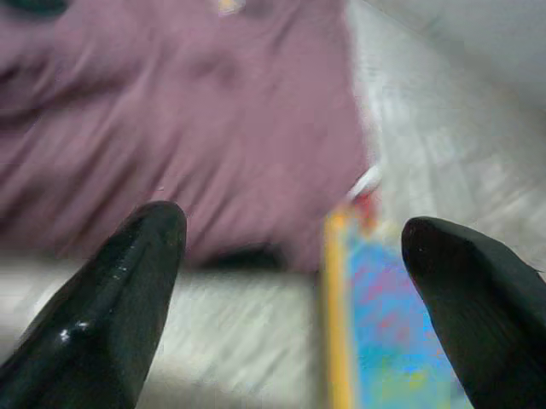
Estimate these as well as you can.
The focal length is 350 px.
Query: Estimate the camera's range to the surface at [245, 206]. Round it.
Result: ~21cm.
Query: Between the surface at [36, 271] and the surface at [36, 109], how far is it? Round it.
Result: ~8cm.
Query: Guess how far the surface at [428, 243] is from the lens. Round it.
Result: ~9cm.
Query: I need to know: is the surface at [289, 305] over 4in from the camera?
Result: Yes.
